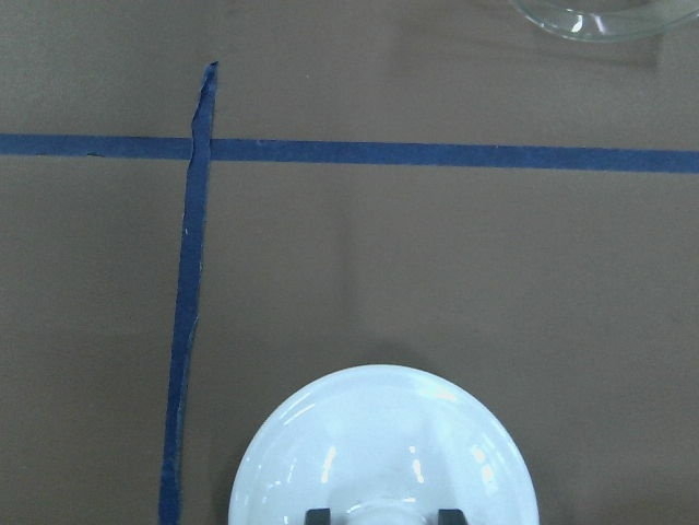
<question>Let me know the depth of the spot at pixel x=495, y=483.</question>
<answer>about 187 millimeters</answer>
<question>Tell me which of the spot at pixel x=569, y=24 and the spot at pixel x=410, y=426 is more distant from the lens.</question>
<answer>the spot at pixel x=569, y=24</answer>
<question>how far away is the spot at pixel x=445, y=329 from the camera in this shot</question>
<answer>about 211 millimeters</answer>
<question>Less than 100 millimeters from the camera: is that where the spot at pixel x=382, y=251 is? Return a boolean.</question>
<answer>false</answer>
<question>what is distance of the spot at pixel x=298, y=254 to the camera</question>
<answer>about 217 millimeters</answer>
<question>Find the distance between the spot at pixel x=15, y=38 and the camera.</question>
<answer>about 235 millimeters</answer>
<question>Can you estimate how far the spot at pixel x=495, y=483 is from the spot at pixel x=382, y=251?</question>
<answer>about 100 millimeters</answer>
